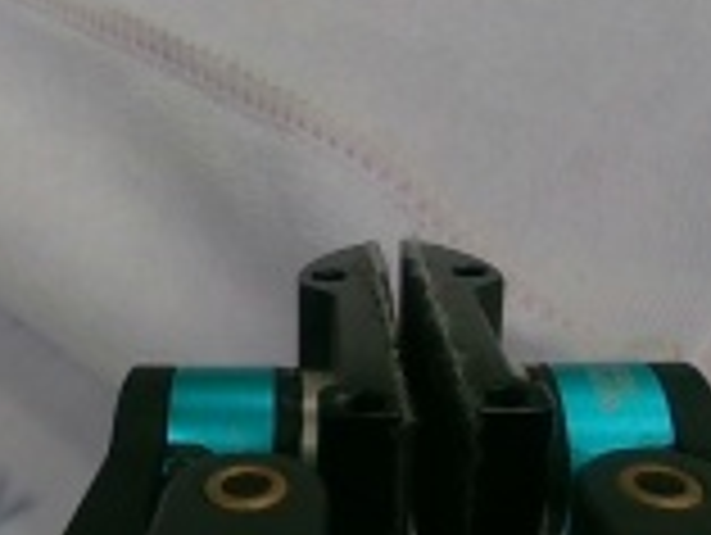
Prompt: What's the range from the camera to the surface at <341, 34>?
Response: About 19.5 centimetres

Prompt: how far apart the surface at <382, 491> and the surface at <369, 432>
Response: About 0.5 centimetres

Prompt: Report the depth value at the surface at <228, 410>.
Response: About 8.4 centimetres

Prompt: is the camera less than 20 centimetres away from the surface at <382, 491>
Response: Yes

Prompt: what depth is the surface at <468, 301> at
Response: About 9.3 centimetres

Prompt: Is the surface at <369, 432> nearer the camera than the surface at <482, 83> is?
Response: Yes

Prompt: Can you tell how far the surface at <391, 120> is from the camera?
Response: About 18.1 centimetres

